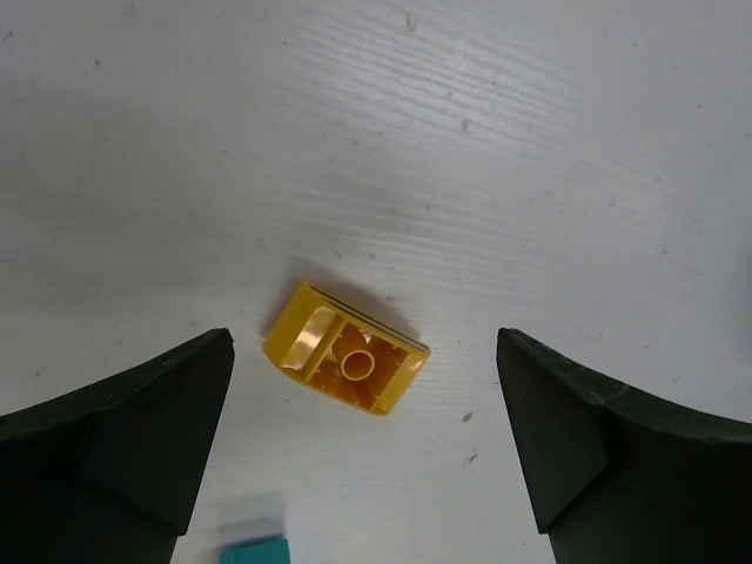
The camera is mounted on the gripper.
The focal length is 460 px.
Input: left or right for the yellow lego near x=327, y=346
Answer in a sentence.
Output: With respect to the fingers, the yellow lego near x=327, y=346 is located on the left.
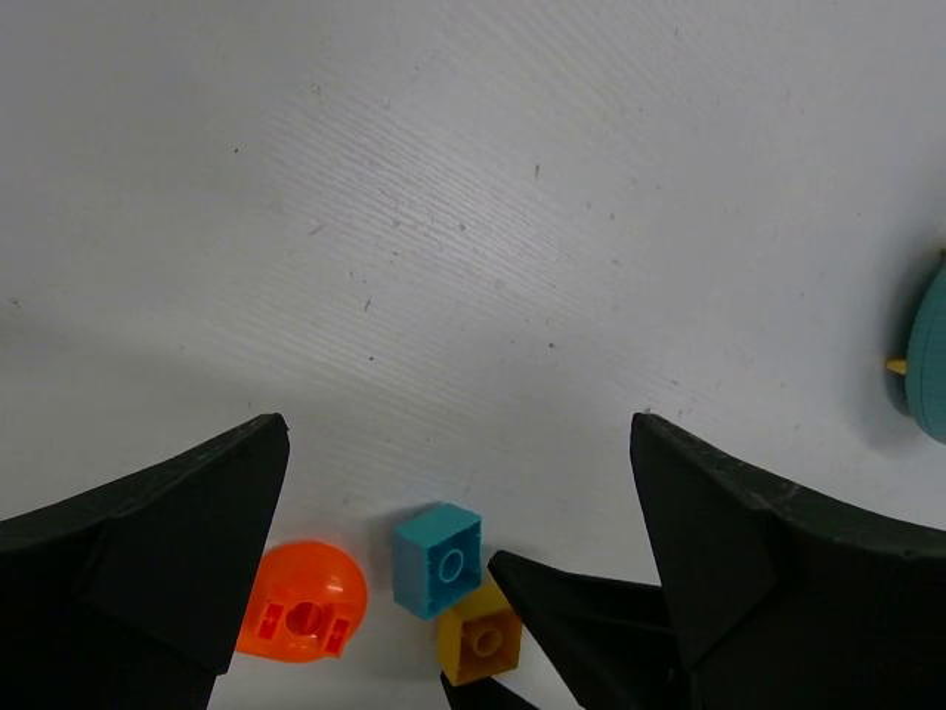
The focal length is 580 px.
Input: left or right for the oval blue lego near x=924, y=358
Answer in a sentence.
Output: With respect to the fingers, the oval blue lego near x=924, y=358 is located on the right.
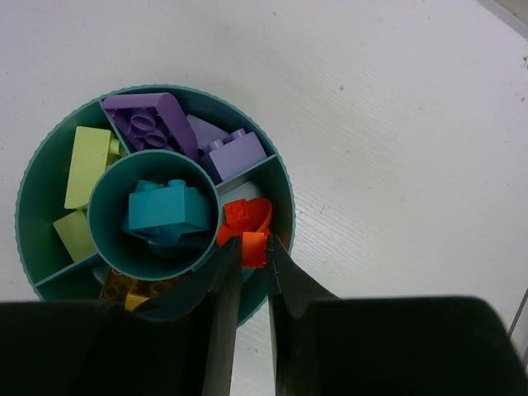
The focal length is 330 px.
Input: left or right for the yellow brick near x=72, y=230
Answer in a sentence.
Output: With respect to the fingers, the yellow brick near x=72, y=230 is located on the left.
